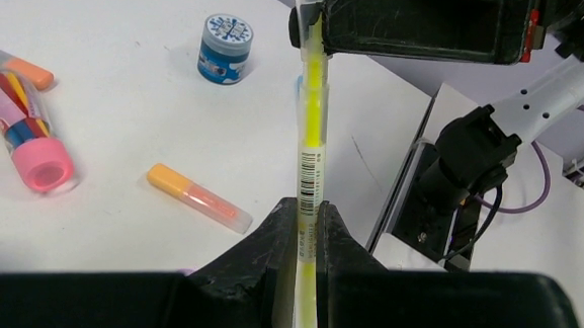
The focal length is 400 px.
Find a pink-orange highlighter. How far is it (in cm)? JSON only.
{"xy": [160, 175], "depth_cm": 41.2}
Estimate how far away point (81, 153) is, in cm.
41.1
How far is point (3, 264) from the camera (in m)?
0.327
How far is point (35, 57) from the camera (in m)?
0.462
